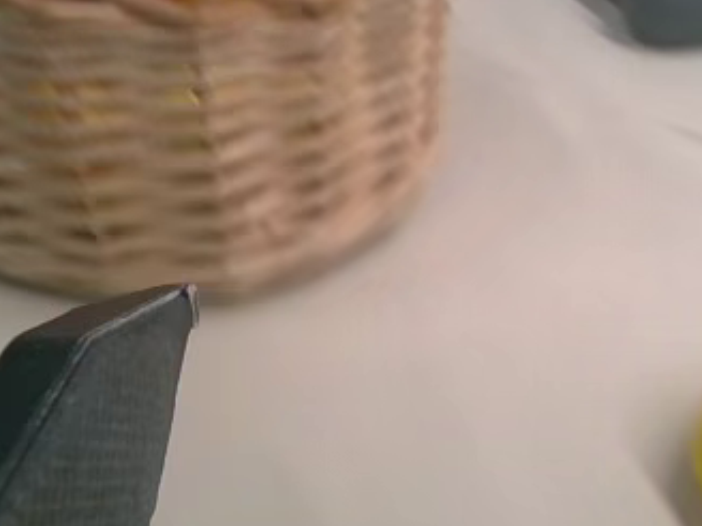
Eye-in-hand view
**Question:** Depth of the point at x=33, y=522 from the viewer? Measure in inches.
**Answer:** Close to 2.5 inches.

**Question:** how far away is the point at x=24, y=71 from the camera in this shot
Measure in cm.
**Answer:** About 20.5 centimetres from the camera.

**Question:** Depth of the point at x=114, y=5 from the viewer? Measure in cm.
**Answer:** 19.4 centimetres, roughly.

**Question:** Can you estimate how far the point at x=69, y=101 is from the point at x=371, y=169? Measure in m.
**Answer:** It comes to 0.088 metres.

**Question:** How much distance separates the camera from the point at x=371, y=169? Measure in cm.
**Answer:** Looks like 25.6 centimetres.

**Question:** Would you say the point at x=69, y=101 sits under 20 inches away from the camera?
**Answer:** Yes.

